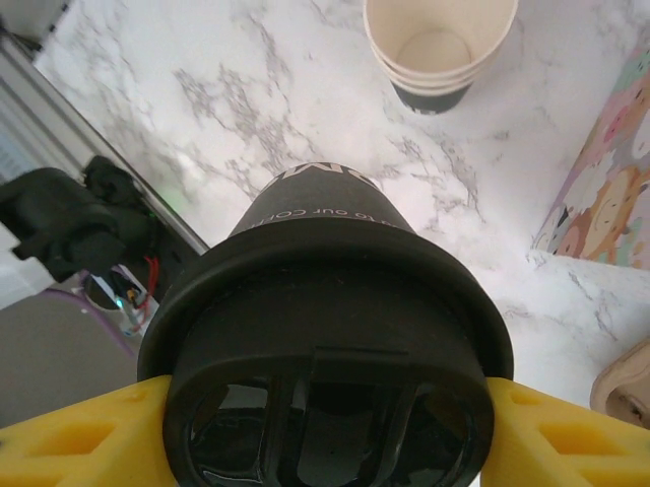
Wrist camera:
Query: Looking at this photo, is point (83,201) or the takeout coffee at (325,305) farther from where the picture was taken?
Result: point (83,201)
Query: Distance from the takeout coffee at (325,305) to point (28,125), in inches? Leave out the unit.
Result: 22.4
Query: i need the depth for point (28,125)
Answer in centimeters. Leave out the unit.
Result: 48.3
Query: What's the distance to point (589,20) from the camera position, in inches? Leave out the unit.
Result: 13.2
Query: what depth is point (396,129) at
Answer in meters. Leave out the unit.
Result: 0.379
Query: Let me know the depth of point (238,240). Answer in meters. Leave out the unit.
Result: 0.082
